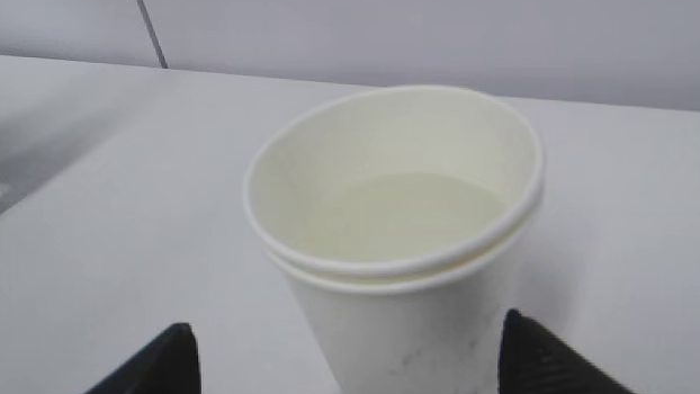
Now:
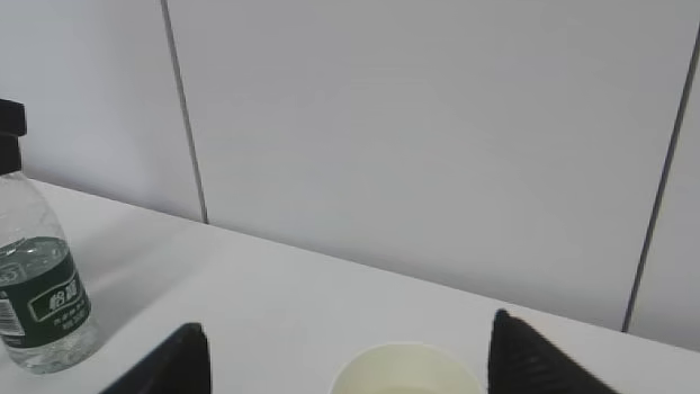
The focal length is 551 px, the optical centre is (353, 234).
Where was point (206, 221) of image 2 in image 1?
[164, 65]
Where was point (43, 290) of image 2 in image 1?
out of view
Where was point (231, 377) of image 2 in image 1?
[175, 226]
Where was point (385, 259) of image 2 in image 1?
[385, 75]
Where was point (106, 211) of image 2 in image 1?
[43, 73]
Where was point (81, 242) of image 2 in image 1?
[10, 106]
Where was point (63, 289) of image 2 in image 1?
out of view
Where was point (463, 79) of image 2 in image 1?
out of view
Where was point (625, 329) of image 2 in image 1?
out of view
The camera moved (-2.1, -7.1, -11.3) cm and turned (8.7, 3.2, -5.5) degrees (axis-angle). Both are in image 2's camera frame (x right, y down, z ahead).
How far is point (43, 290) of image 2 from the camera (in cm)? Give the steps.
Same point in image 1: out of view, so can't triangulate
Depth ≈ 36.8 cm
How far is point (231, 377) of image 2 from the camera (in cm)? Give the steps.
Same point in image 1: (175, 226)
Lens distortion: small
Corrected for the turn = (175, 226) rotated by (-8.7, -3.2, 5.5) degrees = (137, 292)
Disparity in x = 137 - 231 = -94 px
Pixels from centre = 137 - 353 = -216 px
Depth = (focal length * move right - pixels from centre * move ahead) / disparity = (551 * (-2.1) - (-216) * (-11.3)) / (-94) = (-1157.1 - 2440.8) / (-94) = -3597.9 / (-94) = 38.3 cm
